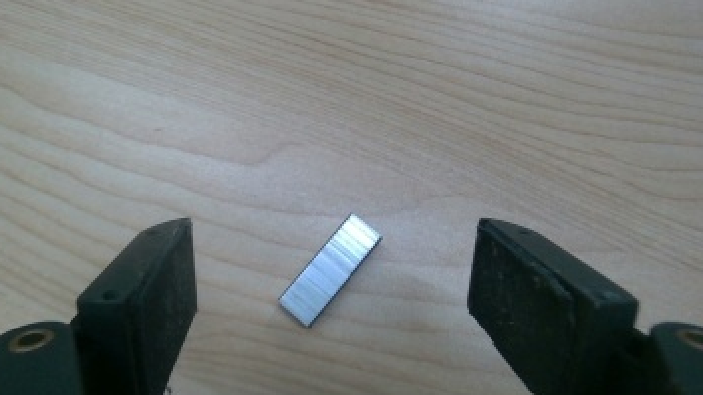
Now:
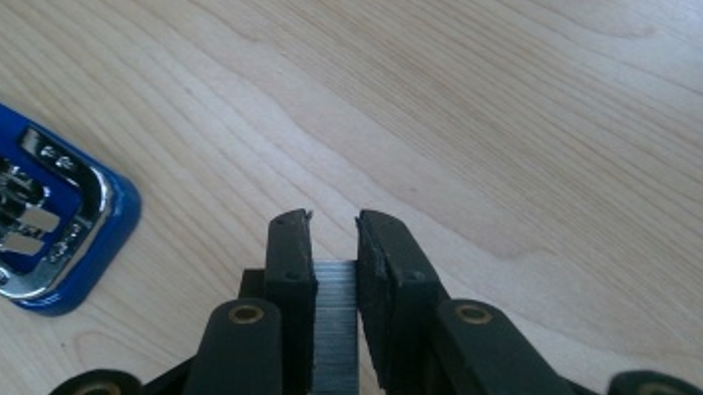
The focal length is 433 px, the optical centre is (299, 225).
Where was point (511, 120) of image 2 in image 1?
[234, 36]
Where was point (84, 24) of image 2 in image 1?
out of view
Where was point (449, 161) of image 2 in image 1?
[186, 92]
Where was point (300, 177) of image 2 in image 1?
[49, 153]
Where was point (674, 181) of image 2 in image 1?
[391, 44]
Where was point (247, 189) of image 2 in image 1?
[0, 182]
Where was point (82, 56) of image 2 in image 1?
out of view
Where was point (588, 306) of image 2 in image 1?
[342, 182]
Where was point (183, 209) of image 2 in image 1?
out of view
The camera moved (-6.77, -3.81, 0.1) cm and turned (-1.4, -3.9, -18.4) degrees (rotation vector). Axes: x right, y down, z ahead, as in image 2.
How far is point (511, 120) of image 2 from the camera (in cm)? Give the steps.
Same point in image 1: (234, 36)
Lens distortion: small
Corrected for the turn = (234, 36) rotated by (1.4, 3.9, 18.4) degrees = (328, 18)
Disparity in x = 328 - 511 = -183 px
Pixels from centre = 328 - 299 = 29 px
Depth = (focal length * move right - pixels from centre * move ahead) / disparity = (433 * (-6.77) - 29 * 0.1) / (-183) = (-2931.41 - 2.9) / (-183) = -2934.31 / (-183) = 16.0 cm
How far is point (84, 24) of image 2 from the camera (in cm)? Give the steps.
Same point in image 1: out of view, so can't triangulate
Estimated depth ~ 18.4 cm
